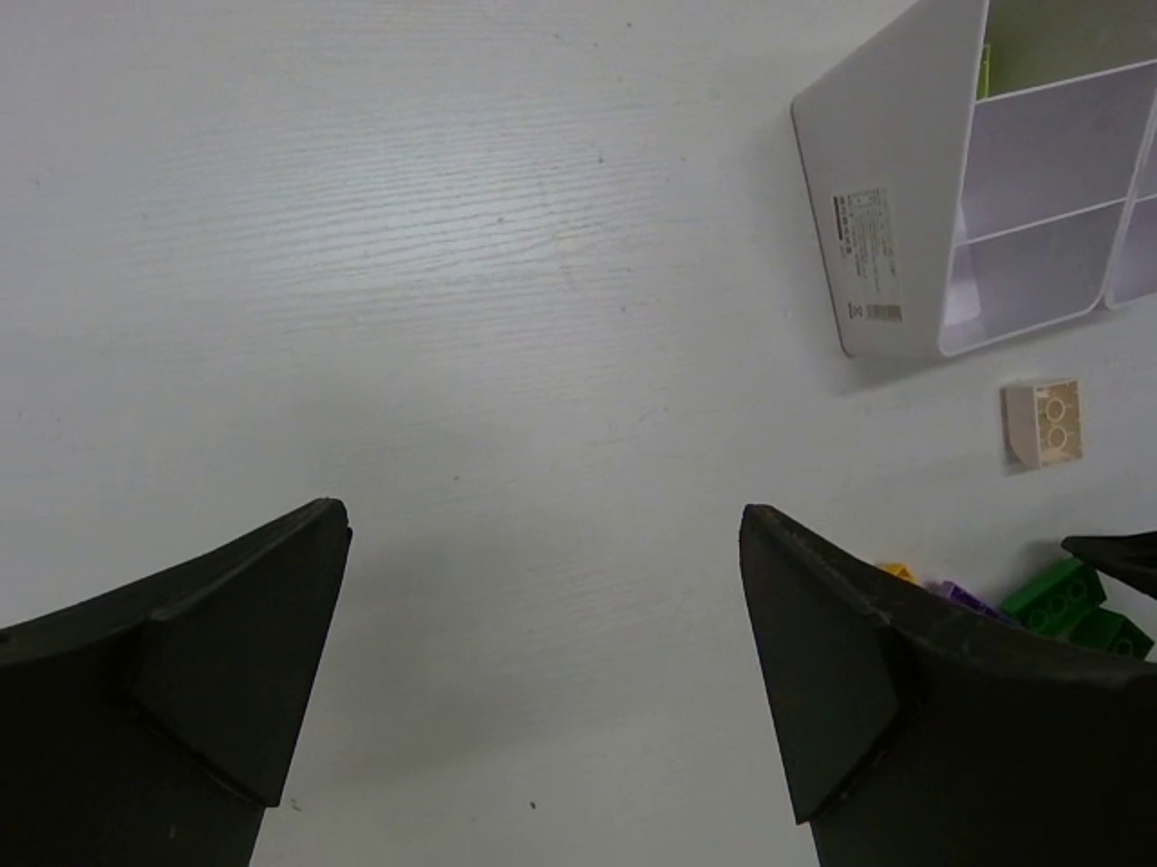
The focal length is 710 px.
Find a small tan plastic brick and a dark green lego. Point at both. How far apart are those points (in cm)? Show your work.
Small tan plastic brick: at (1042, 410), depth ≈ 39.5 cm
Dark green lego: at (1067, 595), depth ≈ 41.8 cm
Gap in the image plane ≈ 11.3 cm
Depth gap = 41.8 - 39.5 = 2.3 cm
Total distance = √(gap in the image plane² + depth gap²) = √(11.3² + 2.3²) = 11.5 cm
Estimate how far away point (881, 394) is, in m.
0.392
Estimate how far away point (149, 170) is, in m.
0.301
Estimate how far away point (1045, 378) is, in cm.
41.7
